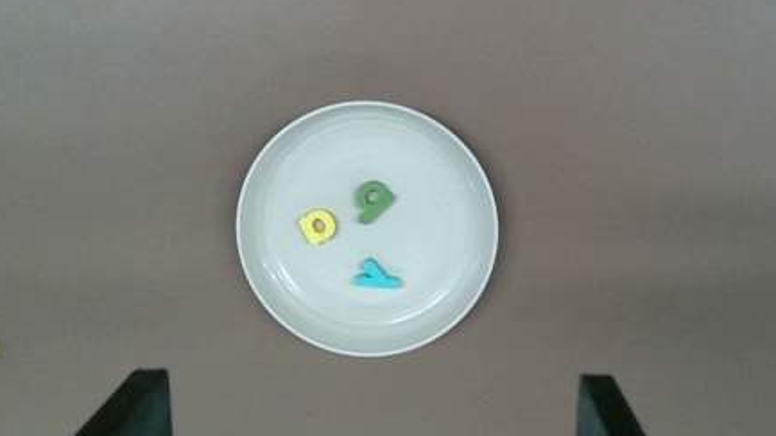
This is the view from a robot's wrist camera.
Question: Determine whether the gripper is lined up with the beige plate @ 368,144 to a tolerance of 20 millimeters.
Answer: nope

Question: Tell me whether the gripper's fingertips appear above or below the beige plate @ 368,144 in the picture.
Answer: below

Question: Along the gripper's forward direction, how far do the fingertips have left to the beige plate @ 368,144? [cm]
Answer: 37.5 centimeters

